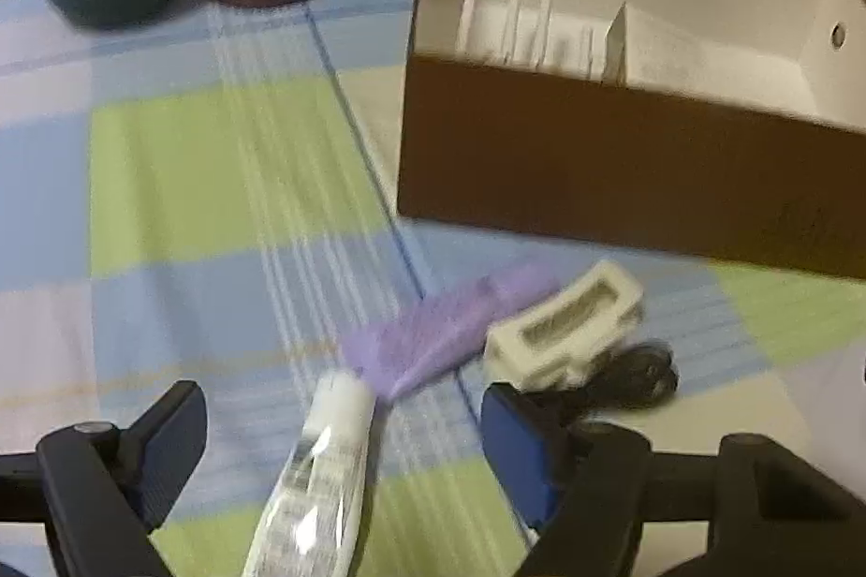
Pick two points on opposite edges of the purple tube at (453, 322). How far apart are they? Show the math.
Physical size ≈ 3.4 cm
Edges: (440, 295), (470, 356)
Apparent size = √((470 - 440)² + (356 - 295)²) = 68 px
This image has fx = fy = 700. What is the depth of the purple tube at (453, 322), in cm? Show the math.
Depth = focal length · physical size / apparent size = 700 · 3.4 / 68 = 35.0 cm
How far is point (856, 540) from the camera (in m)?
0.058
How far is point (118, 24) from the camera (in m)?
0.516
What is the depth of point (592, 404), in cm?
31.4
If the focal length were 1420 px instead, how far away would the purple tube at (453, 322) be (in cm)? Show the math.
Depth = focal length · physical size / apparent size = 1420 · 3.4 / 68 = 71.0 cm
